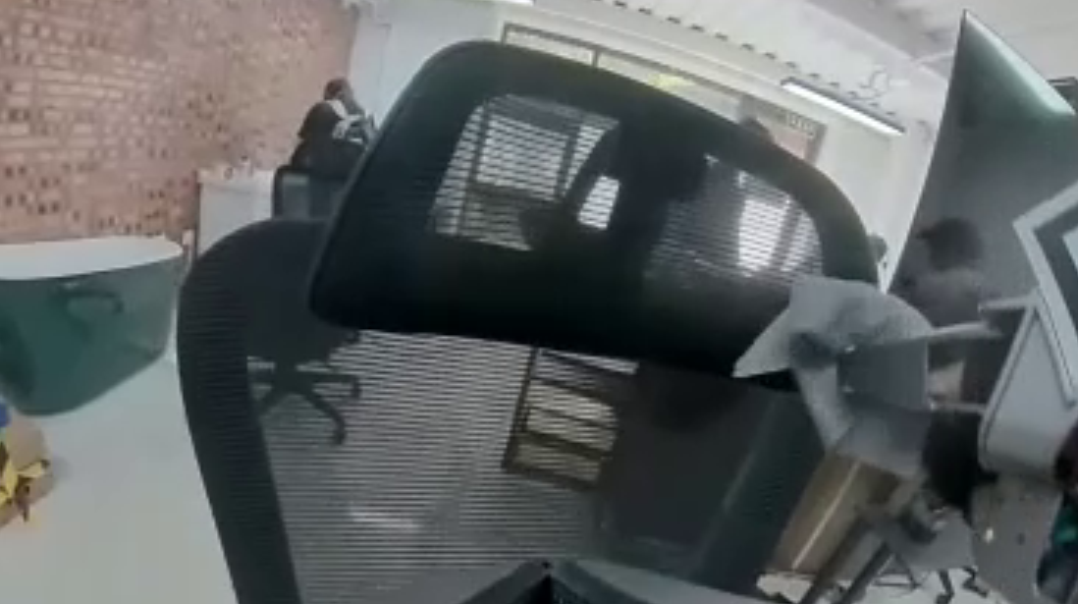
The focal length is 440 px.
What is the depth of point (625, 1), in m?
2.926
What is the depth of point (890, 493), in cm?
101.3
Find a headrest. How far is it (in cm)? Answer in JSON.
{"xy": [531, 198], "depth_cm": 21.1}
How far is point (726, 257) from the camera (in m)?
0.252
